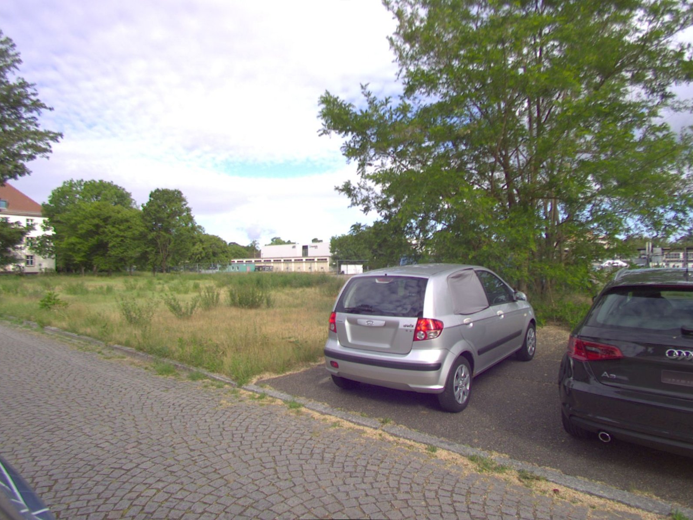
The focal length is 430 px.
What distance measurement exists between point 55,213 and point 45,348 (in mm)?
81081

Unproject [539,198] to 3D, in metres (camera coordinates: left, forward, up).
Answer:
(-4.86, 10.84, 1.51)

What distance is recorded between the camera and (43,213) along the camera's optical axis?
250 feet

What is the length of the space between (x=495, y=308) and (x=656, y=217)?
21.2ft

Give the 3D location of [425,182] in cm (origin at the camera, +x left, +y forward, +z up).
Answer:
(-147, 797, 140)

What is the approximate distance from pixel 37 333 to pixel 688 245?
1566cm

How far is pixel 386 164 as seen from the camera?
937 centimetres

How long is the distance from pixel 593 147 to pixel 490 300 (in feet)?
18.4

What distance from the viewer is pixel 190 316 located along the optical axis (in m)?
12.4

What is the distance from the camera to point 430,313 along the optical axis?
4.25 metres

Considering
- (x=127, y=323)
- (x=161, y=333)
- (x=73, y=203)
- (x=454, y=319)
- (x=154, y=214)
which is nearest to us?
(x=454, y=319)

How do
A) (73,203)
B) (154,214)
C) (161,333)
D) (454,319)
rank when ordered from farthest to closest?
(73,203)
(154,214)
(161,333)
(454,319)

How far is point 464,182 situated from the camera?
333 inches

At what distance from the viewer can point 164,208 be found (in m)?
56.0

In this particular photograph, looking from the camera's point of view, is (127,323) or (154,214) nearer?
(127,323)

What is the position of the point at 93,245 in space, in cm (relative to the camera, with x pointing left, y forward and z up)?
(3602, 6174, 197)

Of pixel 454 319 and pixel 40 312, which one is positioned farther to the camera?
pixel 40 312

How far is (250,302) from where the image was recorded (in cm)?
1440

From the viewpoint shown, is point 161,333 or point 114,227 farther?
point 114,227

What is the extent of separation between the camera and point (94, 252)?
219 feet

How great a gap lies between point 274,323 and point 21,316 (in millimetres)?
8385

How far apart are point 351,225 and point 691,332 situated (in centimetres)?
712

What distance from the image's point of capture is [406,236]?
31.1ft
